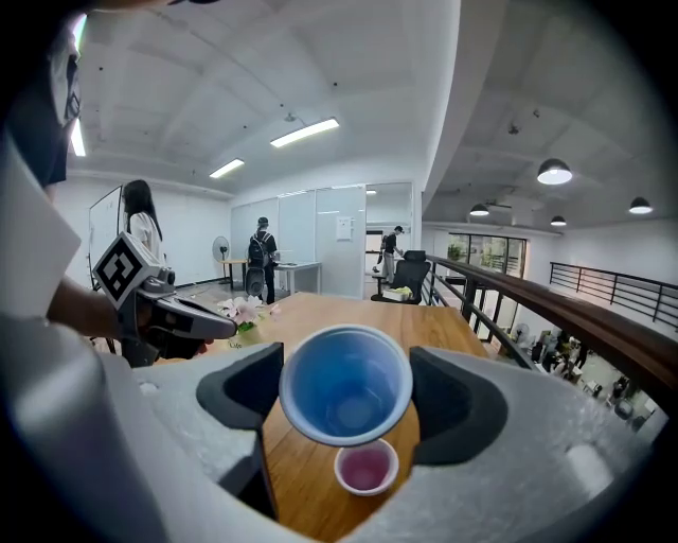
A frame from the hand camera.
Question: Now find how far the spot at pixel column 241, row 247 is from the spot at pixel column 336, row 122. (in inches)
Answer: 170.5 in or so.

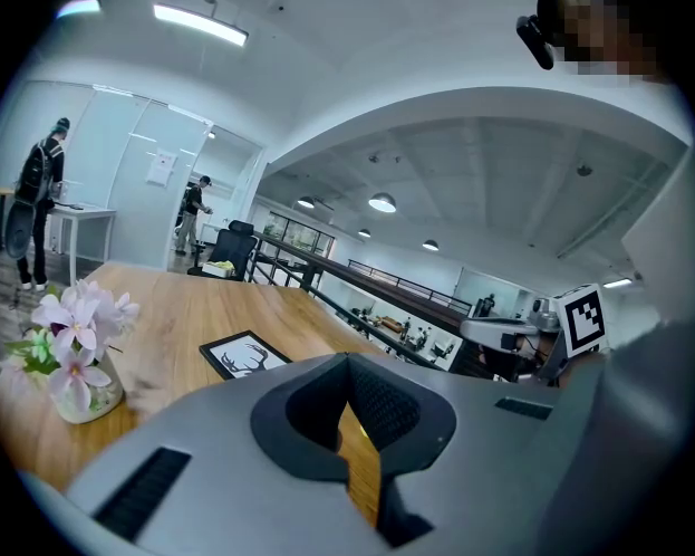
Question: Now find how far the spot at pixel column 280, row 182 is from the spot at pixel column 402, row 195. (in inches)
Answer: 156.4 in or so.

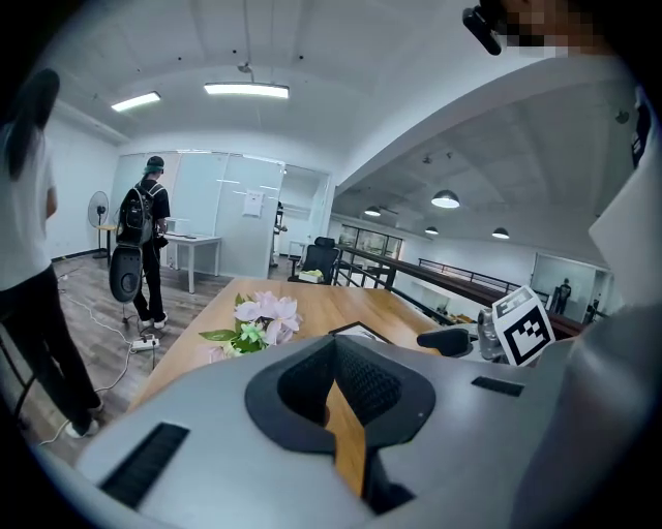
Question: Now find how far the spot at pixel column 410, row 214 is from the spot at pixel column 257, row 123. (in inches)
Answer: 217.8 in or so.

